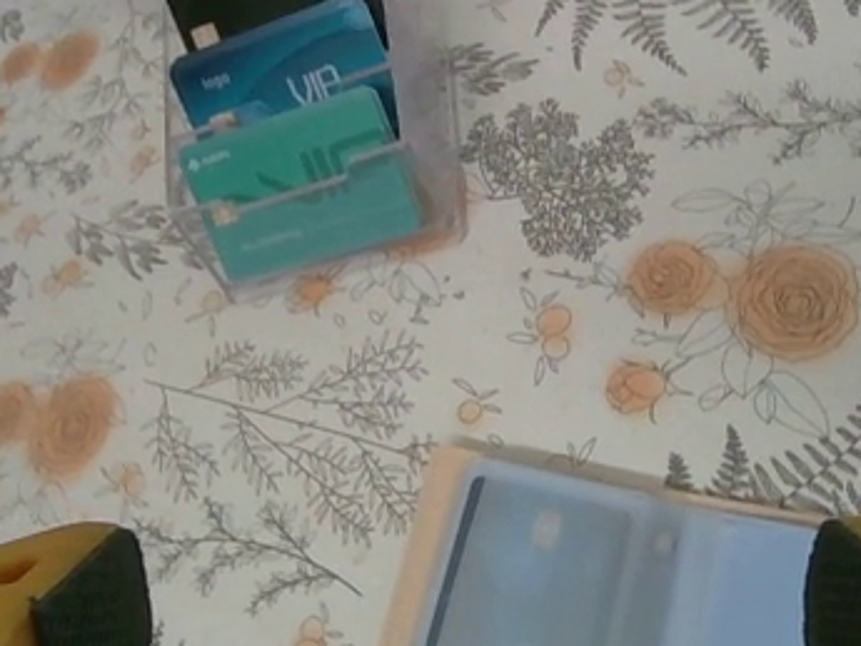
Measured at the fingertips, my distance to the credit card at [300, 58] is 30.9 cm.
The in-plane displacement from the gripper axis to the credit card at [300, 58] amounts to 6.7 cm left and 4.3 cm down.
